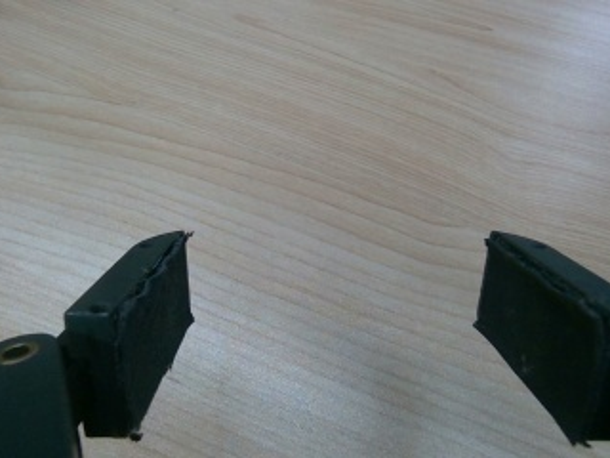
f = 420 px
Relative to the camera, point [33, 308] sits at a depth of 14 centimeters.
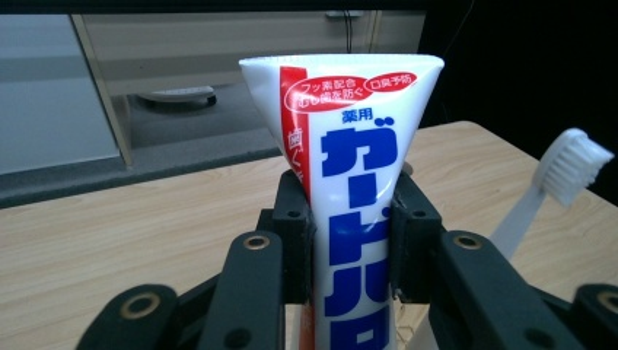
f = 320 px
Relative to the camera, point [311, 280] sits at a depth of 9 centimeters.
